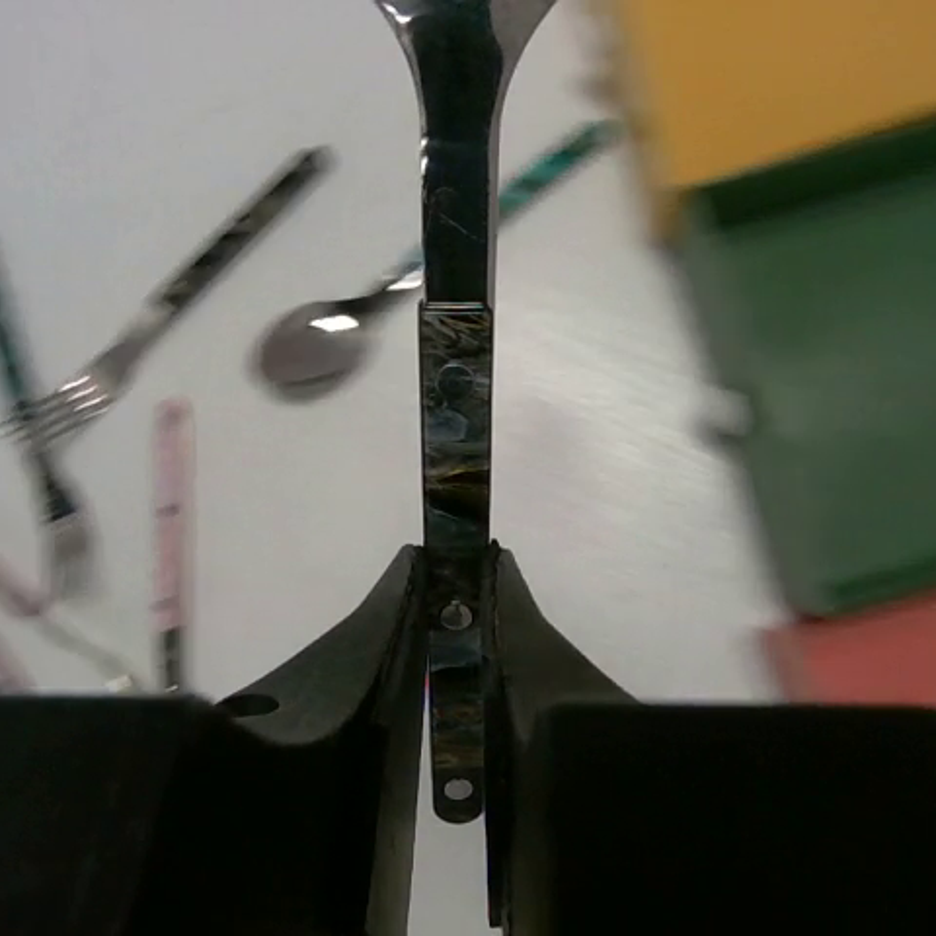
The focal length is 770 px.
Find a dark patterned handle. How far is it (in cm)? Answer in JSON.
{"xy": [260, 213], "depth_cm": 39.6}
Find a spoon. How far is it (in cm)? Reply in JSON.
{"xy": [316, 342], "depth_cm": 38.6}
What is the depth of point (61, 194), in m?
0.41
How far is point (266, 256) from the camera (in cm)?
39.4
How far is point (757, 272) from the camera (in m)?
0.37
